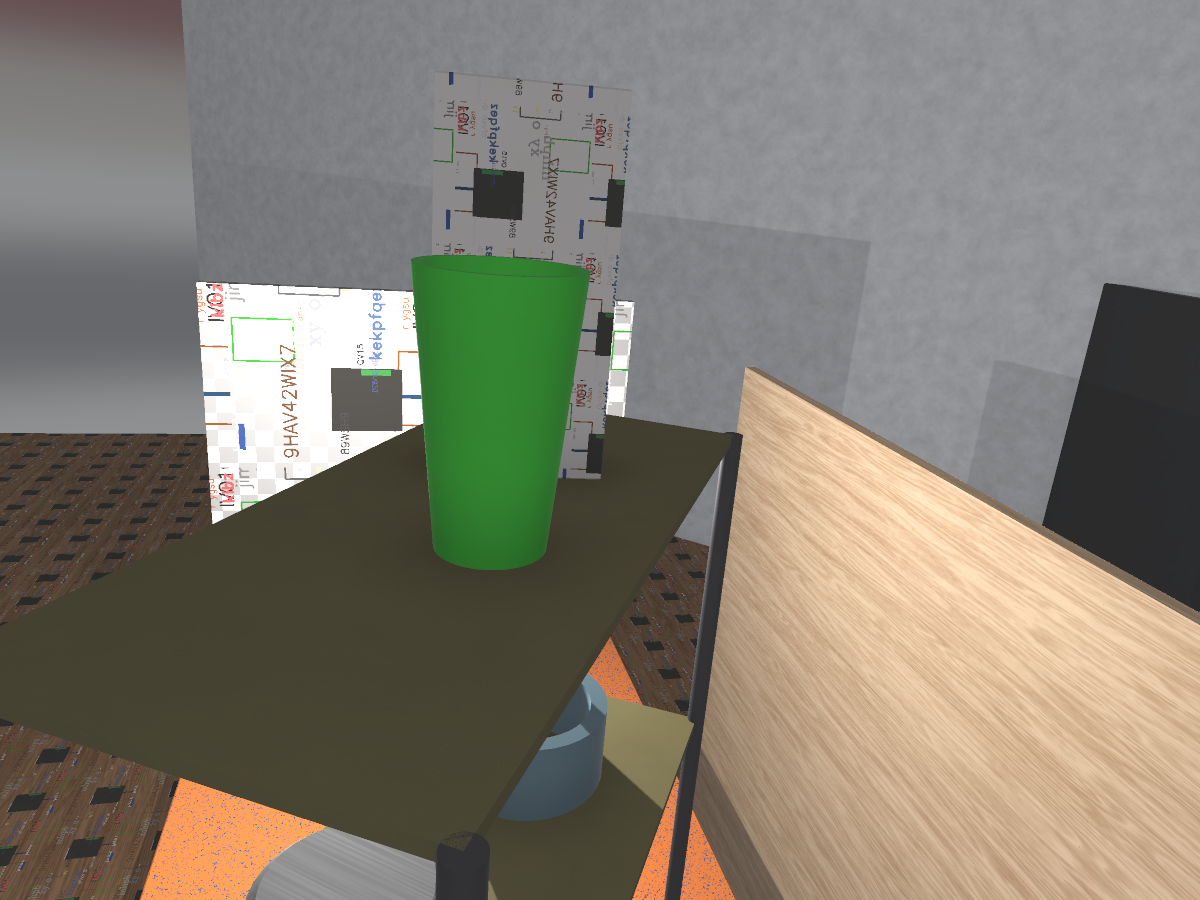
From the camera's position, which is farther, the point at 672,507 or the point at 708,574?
the point at 708,574

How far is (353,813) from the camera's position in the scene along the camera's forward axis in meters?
0.198

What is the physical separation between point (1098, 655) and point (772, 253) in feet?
9.129

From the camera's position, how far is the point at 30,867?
1859 mm

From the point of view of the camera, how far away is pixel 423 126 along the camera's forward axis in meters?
4.074

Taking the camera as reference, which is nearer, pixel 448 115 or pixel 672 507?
pixel 448 115

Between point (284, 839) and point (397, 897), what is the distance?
0.847 metres

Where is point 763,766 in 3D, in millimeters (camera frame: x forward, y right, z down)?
(1438, 278, 537)

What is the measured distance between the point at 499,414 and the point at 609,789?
311 mm

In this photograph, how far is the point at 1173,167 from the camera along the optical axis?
2663mm

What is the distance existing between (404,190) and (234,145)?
127.3cm

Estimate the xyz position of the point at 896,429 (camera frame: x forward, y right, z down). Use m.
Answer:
(3.276, 1.147, -0.079)

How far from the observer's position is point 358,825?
197mm

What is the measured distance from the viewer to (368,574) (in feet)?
1.024

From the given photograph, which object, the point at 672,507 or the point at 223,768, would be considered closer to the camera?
the point at 223,768

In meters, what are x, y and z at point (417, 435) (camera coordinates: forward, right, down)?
(0.476, -0.103, -0.008)

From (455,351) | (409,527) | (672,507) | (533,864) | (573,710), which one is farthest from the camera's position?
(573,710)

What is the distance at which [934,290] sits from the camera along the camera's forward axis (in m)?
3.095

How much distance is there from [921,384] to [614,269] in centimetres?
304.8

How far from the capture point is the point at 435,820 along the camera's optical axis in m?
0.198

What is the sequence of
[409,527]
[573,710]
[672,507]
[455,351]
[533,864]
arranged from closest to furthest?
[455,351] < [409,527] < [672,507] < [533,864] < [573,710]

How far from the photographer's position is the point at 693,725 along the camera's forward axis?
0.583m

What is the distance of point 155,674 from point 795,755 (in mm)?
1238
